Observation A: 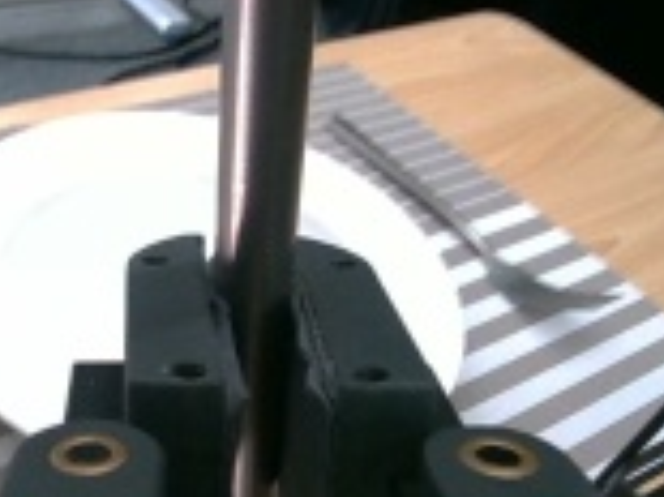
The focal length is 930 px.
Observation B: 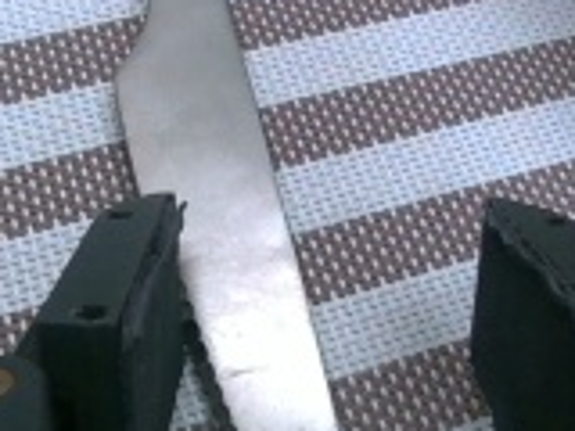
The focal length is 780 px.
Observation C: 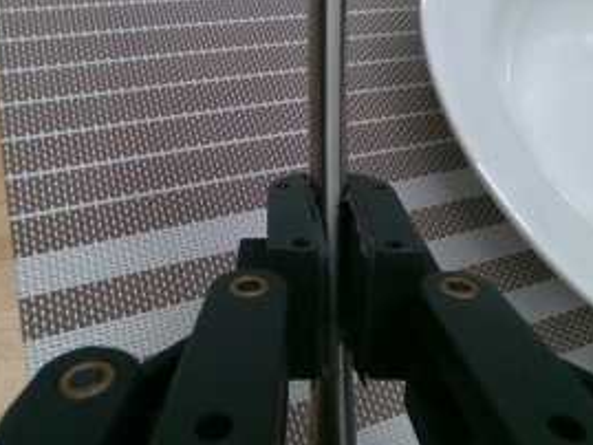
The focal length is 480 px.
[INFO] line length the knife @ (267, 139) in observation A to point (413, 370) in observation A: 26 millimeters.
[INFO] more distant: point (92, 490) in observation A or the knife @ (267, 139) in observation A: The knife @ (267, 139) in observation A.
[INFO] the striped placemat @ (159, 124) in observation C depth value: 153 millimeters.
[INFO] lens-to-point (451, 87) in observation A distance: 599 millimeters.
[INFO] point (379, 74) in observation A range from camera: 591 millimeters.
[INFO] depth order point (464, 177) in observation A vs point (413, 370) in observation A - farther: Point (464, 177) in observation A.
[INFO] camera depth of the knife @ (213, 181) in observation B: 119 millimeters.
